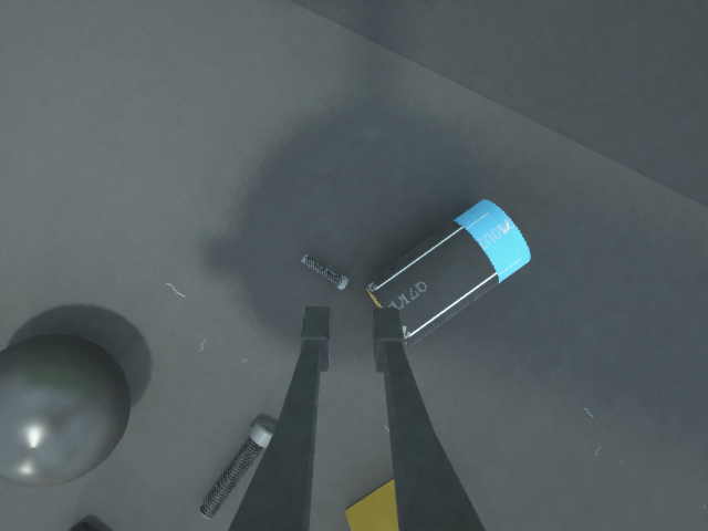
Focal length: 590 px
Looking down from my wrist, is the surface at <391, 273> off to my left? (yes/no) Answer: no
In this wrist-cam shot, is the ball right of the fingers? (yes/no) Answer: no
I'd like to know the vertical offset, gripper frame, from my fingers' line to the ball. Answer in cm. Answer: 1.8 cm down
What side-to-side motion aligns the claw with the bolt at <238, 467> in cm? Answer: 4.0 cm to the left
